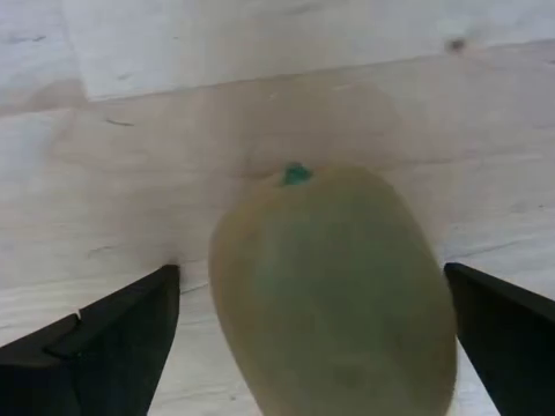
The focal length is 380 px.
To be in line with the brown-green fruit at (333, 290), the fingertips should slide 4 mm to the right.
